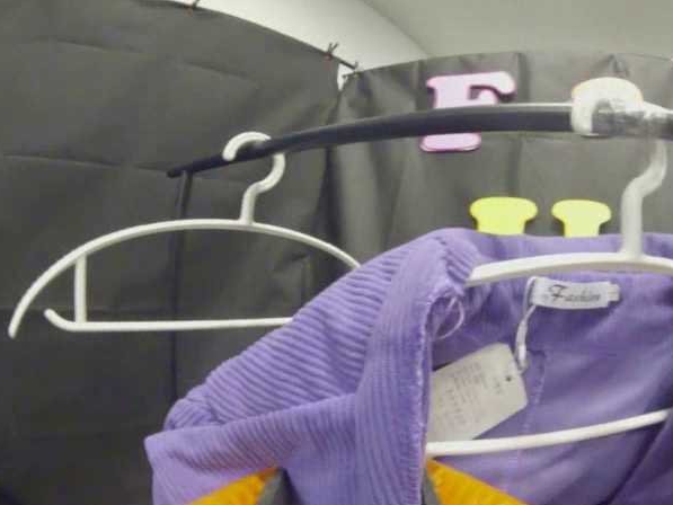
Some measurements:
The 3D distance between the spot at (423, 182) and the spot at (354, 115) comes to 39.5 centimetres.
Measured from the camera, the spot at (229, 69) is 94.2 centimetres away.
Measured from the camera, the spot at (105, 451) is 67.2 centimetres away.
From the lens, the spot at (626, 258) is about 10.8 centimetres away.
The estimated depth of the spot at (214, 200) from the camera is 91.8 centimetres.
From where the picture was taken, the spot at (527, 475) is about 11.7 centimetres away.
